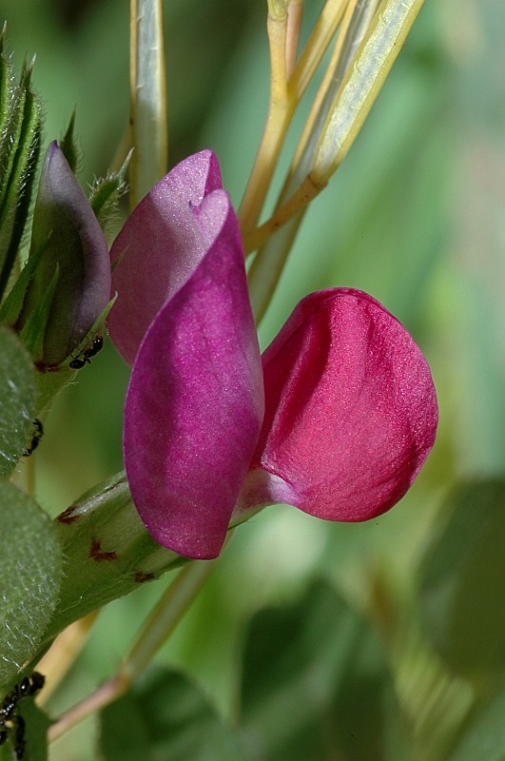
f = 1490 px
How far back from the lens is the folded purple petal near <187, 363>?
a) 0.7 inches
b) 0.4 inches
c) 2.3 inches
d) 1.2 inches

c

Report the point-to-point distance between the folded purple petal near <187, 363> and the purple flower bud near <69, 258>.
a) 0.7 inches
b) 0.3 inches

b

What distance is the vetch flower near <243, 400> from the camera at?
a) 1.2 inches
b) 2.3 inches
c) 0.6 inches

b

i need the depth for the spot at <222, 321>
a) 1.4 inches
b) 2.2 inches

b

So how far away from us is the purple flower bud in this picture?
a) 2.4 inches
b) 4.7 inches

a

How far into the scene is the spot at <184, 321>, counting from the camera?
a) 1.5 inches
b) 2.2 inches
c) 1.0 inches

b

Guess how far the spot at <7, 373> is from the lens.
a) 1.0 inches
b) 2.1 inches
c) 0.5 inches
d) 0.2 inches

b

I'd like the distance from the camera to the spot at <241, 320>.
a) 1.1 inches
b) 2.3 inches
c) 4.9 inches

b

